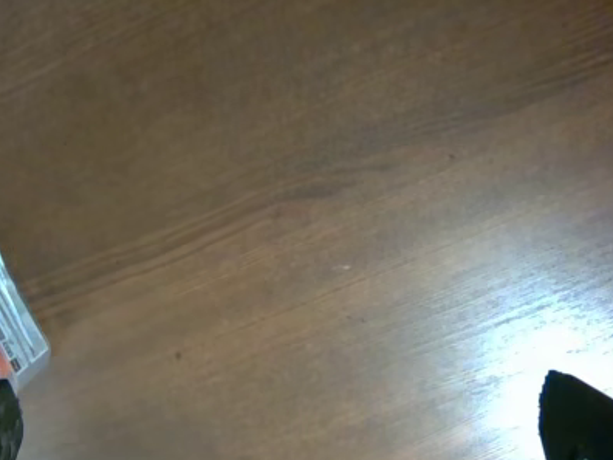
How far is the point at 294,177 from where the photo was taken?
39.6 centimetres

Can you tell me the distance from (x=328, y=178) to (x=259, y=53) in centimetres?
11.1

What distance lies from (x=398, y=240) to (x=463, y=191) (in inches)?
2.50

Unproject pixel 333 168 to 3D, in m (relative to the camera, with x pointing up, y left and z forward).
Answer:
(0.049, -0.020, 0.398)

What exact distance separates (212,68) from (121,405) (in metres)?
0.29

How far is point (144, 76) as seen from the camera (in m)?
0.38

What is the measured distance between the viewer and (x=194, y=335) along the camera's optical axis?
407 mm

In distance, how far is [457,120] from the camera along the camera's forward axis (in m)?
0.40

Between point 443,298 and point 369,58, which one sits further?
point 443,298

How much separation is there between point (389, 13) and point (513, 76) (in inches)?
4.21

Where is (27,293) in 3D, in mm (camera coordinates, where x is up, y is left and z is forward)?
(-52, 230, 394)

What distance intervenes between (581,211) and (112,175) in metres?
0.37

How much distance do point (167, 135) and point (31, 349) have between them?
193mm

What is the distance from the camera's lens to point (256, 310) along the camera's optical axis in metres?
0.41

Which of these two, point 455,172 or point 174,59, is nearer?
point 174,59

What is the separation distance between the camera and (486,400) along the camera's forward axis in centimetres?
43.0

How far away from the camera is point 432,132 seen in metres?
0.40

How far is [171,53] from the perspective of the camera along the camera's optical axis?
0.38 meters

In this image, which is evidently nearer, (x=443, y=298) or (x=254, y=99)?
(x=254, y=99)

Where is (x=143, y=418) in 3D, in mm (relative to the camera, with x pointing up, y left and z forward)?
(-160, 138, 414)

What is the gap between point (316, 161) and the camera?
1.300ft
